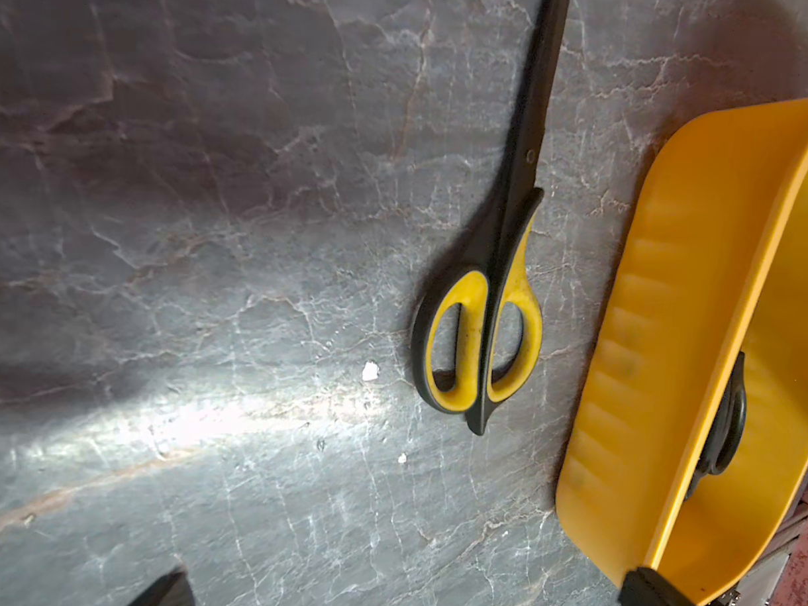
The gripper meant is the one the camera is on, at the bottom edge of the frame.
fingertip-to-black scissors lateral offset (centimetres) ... right by 3
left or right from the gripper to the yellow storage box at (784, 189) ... right
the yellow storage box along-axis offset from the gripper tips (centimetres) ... 10
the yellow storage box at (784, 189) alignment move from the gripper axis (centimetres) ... right by 13 and up by 6
